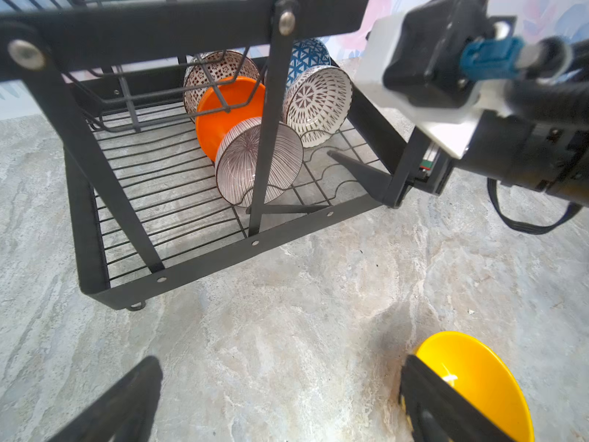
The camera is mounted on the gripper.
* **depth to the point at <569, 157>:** 0.15 meters
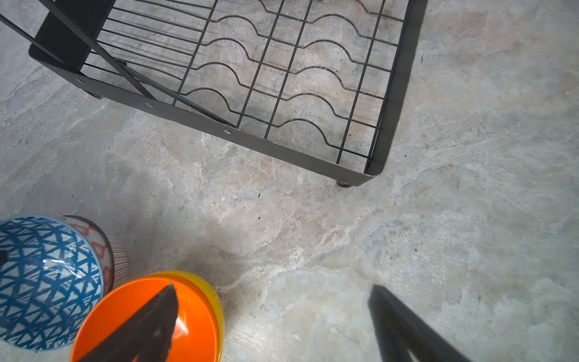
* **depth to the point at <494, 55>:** 0.27 meters
